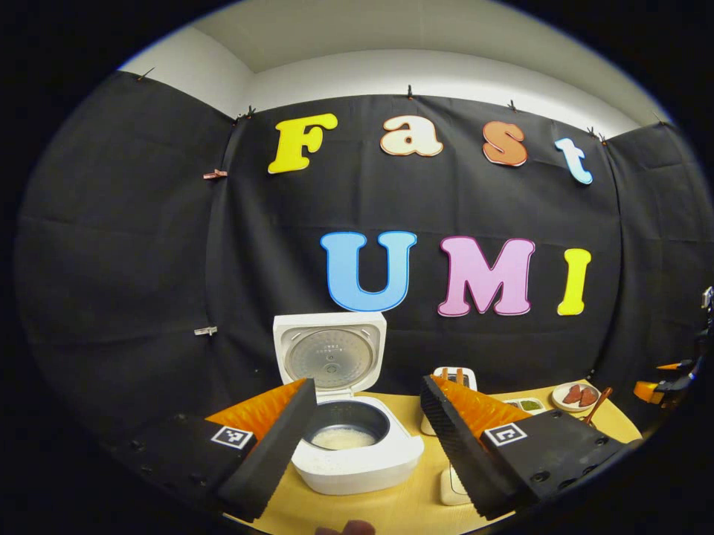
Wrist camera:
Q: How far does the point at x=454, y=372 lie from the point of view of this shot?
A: approx. 54.4 cm
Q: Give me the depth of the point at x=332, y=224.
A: approx. 83.2 cm
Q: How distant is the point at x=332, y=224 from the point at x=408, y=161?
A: approx. 38.4 cm
